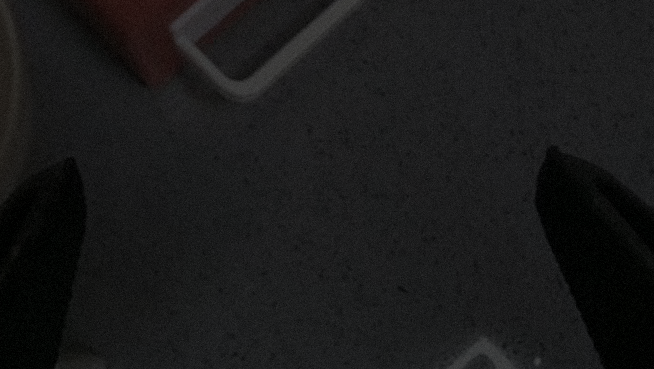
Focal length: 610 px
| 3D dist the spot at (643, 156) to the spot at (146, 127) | 300 millimetres |
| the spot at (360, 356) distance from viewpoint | 344 millimetres |
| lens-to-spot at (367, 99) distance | 376 millimetres |
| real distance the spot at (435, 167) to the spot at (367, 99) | 58 millimetres |
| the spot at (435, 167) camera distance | 372 millimetres |
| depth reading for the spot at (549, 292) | 365 millimetres |
